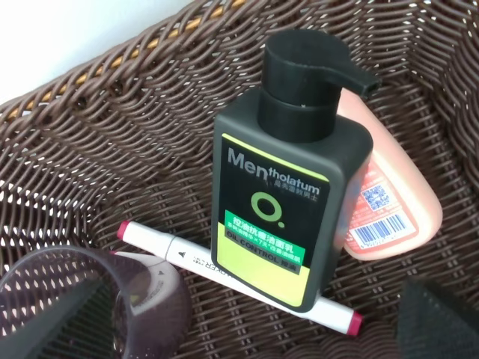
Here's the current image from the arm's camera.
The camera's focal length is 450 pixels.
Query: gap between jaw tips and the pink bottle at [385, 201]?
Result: Around 0.114 metres to the pink bottle at [385, 201].
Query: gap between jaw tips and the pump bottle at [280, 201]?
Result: Around 0.080 metres to the pump bottle at [280, 201].
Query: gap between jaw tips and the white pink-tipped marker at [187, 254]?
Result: Around 0.152 metres to the white pink-tipped marker at [187, 254].
